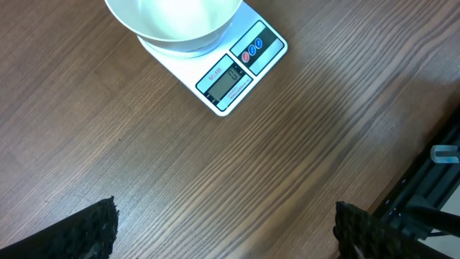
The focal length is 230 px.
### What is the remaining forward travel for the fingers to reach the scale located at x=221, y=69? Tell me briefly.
About 26.7 centimeters along the axis.

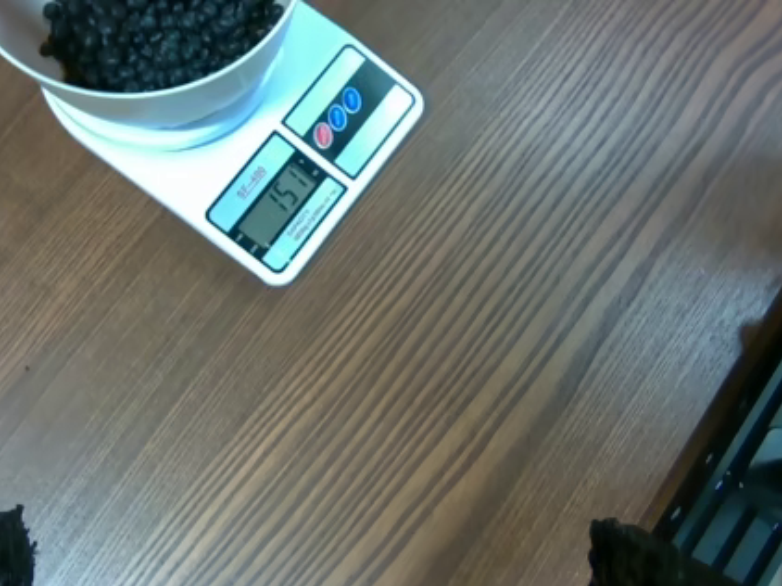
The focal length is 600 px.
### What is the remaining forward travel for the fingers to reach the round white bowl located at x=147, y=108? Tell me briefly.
About 22.3 centimeters along the axis.

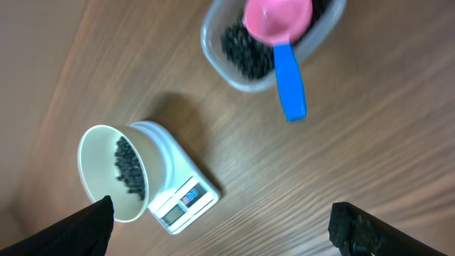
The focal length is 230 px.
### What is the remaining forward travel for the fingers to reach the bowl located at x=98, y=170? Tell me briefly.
About 28.7 centimeters along the axis.

